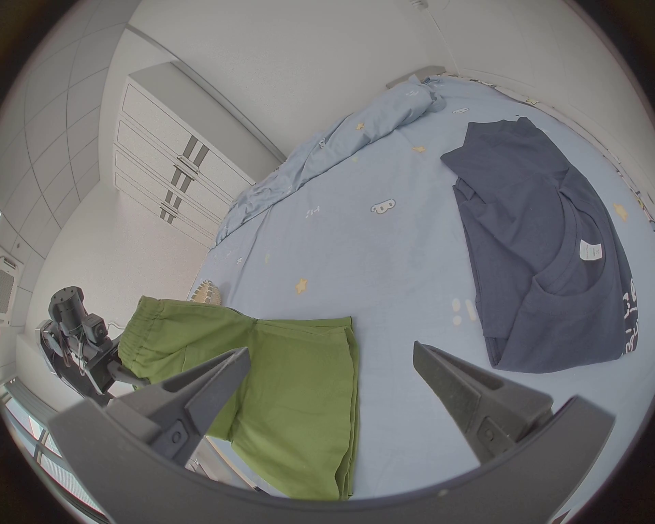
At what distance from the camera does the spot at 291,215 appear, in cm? Estimated at 58.8 centimeters.
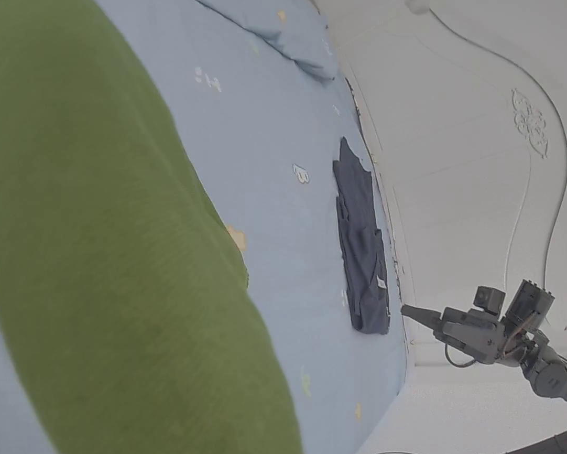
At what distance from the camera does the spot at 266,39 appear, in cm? Estimated at 58.0 centimeters.
